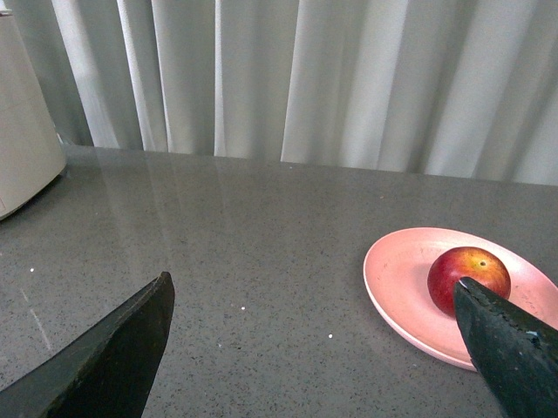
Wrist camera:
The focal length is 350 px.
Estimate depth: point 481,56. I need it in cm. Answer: It's about 58.5 centimetres away.
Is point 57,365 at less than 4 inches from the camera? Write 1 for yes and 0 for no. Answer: 1
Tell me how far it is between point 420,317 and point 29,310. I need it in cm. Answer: Straight line: 45.2 centimetres.
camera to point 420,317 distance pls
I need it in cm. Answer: 39.2 centimetres from the camera.
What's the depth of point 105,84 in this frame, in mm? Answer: Roughly 740 millimetres.
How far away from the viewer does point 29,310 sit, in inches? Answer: Approximately 15.8 inches.
